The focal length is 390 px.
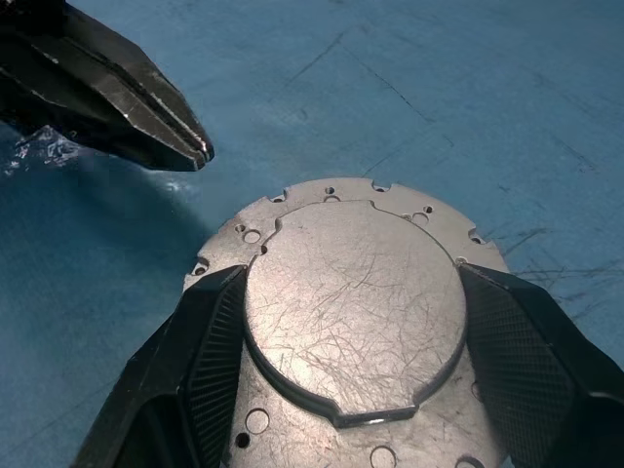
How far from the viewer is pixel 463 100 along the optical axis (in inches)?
7.98

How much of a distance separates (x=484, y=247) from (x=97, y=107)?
0.372ft

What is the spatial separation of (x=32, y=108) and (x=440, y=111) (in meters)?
0.174

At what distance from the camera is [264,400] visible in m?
0.084

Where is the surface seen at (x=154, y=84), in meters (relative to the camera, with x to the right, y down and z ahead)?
(-0.043, -0.042, 0.107)

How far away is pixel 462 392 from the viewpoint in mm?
84

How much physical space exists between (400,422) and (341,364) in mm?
17

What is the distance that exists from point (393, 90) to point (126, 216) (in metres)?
0.148

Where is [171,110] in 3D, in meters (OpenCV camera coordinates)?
(-0.037, -0.034, 0.105)

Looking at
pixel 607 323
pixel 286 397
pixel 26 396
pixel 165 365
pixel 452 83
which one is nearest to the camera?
pixel 165 365

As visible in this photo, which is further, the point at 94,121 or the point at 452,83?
the point at 452,83

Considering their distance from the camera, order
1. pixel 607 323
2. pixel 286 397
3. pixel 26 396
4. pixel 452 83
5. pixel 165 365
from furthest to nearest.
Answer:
pixel 452 83
pixel 607 323
pixel 26 396
pixel 286 397
pixel 165 365

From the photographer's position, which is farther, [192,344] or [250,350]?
[250,350]

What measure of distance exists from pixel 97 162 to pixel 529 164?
0.195m

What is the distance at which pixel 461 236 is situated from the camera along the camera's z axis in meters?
0.111

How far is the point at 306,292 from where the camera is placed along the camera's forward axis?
96mm

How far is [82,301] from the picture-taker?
12.9cm

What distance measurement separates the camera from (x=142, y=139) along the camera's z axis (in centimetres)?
10.4

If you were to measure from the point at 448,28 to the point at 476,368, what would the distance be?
9.14 inches

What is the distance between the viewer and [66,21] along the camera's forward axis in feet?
0.359

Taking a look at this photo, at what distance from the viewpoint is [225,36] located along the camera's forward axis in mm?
230

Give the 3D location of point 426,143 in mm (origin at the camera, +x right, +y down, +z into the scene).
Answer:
(57, -43, 183)

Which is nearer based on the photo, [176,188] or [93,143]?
[93,143]
